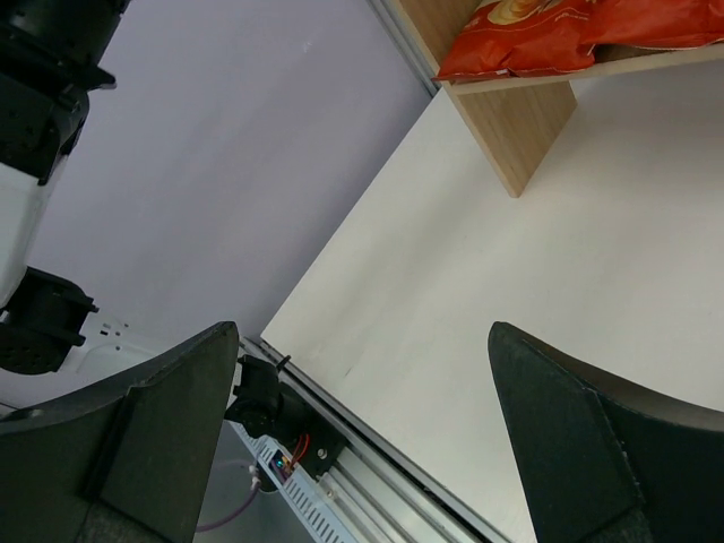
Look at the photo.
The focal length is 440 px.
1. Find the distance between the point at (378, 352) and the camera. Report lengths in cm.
about 67.0 centimeters
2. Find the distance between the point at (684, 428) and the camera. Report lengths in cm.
about 6.2 centimeters
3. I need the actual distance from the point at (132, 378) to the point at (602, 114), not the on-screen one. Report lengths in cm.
about 75.0 centimeters
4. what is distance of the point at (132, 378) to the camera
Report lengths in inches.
about 3.8 inches
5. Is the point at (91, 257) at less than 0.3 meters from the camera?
no
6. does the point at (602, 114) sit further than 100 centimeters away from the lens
no
